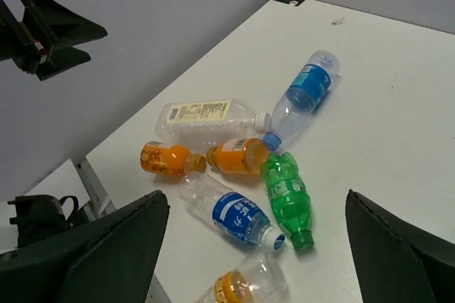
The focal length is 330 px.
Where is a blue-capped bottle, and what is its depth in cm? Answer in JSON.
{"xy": [307, 91], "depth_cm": 60.3}
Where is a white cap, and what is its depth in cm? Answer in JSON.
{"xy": [273, 239], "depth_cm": 47.3}
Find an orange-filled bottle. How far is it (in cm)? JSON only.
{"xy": [172, 160], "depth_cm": 62.1}
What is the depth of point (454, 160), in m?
0.489
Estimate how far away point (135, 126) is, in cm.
82.3
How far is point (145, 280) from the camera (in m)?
0.122
